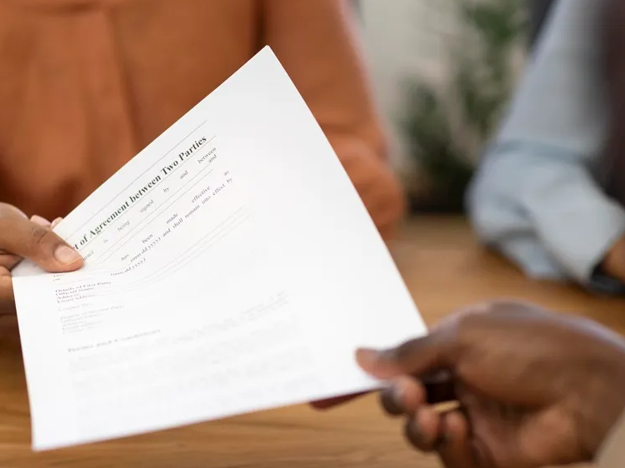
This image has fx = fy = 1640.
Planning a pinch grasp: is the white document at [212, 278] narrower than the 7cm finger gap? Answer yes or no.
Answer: No
